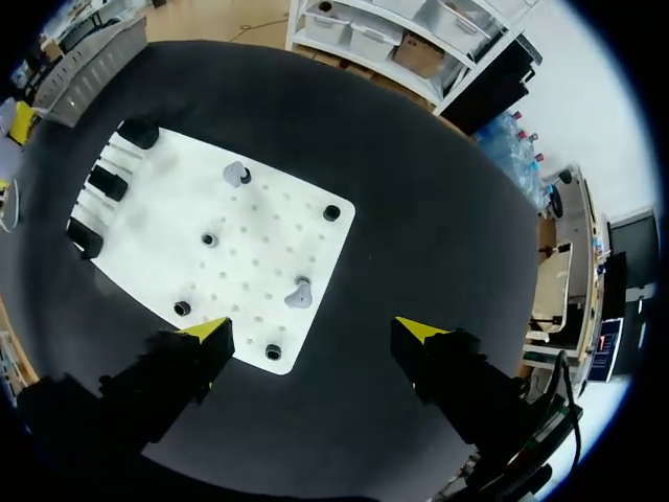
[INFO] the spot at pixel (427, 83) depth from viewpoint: 112.2 cm
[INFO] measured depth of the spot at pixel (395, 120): 22.8 cm
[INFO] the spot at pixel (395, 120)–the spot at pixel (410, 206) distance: 11.3 cm
